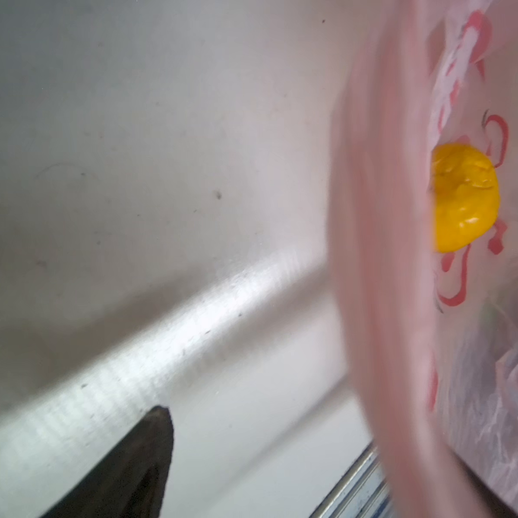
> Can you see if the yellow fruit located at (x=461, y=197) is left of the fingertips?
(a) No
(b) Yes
a
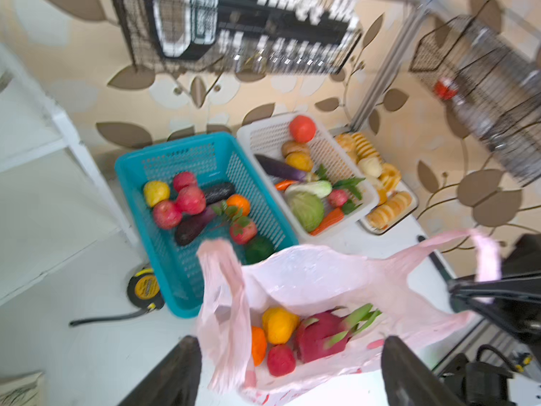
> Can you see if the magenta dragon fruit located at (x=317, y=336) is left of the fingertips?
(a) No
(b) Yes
a
